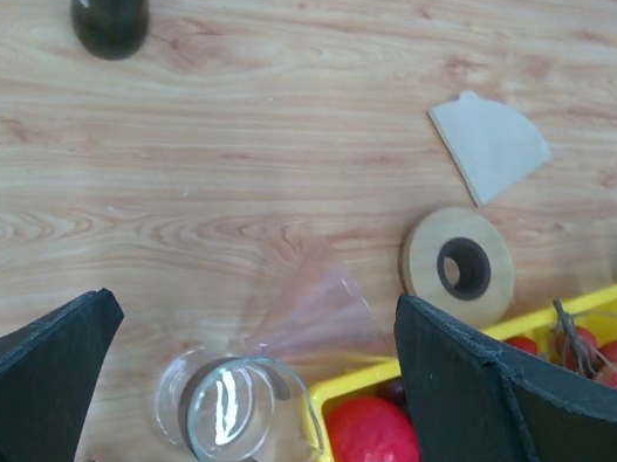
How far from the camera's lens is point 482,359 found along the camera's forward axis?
3.88 inches

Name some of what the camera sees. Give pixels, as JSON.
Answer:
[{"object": "clear cone", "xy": [322, 311]}, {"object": "clear glass vessel", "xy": [252, 421]}]

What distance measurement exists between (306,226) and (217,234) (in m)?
0.08

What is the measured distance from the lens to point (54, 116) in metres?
0.40

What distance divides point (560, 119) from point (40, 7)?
0.57 metres

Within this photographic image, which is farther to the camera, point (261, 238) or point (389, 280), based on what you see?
point (389, 280)

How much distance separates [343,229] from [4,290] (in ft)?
0.96

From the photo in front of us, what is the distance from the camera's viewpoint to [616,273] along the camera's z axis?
611 mm

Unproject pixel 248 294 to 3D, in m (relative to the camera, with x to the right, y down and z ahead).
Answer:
(-0.052, 0.054, 0.431)

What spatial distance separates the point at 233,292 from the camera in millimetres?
426

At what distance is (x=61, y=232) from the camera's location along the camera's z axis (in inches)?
14.98

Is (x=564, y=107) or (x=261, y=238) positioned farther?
(x=564, y=107)

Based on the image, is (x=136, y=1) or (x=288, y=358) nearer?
(x=136, y=1)

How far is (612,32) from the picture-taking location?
0.71m

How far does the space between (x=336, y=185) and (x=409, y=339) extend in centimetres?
35.8

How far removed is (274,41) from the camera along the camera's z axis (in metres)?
0.50

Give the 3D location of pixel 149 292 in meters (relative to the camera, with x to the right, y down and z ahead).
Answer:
(-0.130, 0.050, 0.398)

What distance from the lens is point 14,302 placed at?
35.6 cm
